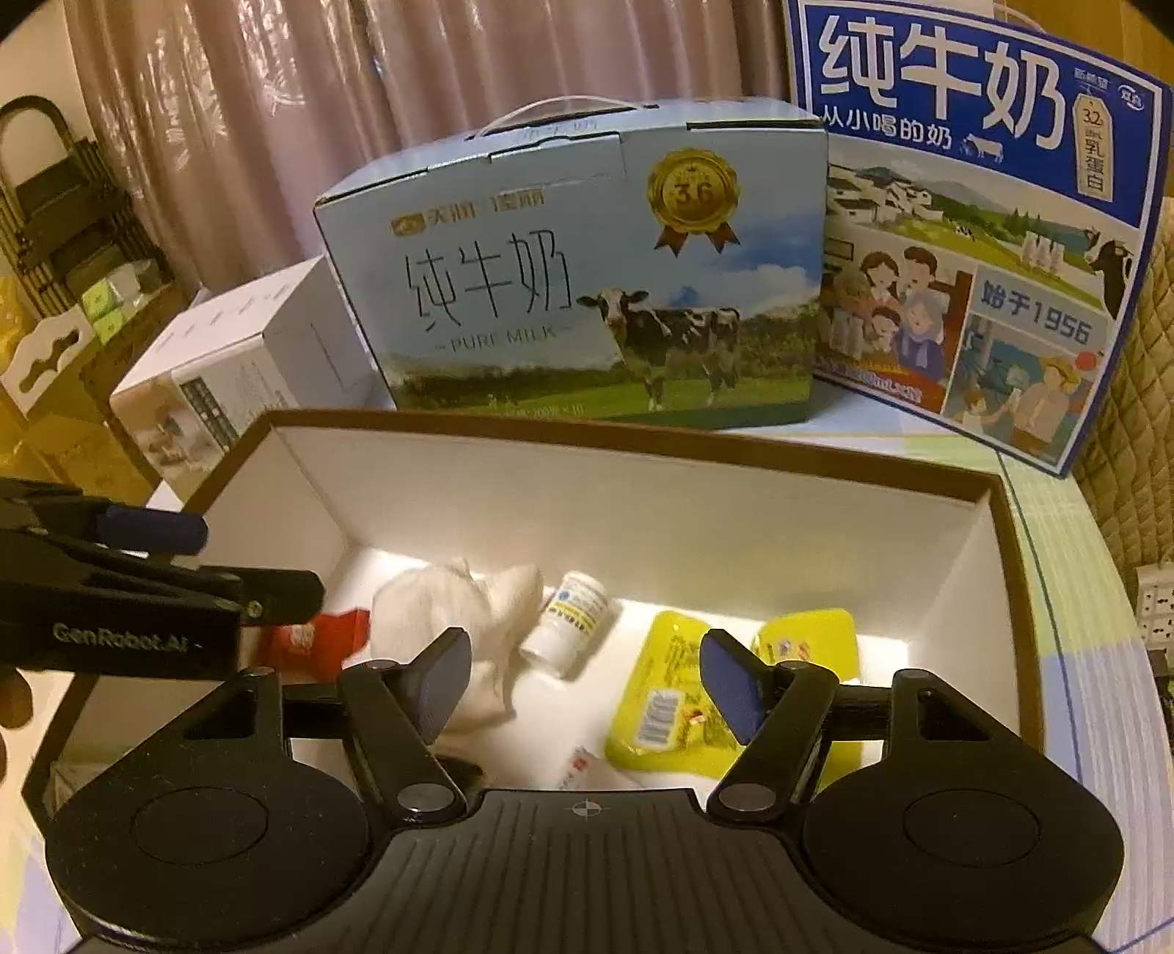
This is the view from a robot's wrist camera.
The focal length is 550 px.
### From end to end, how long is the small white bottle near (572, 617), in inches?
About 2.0 in.

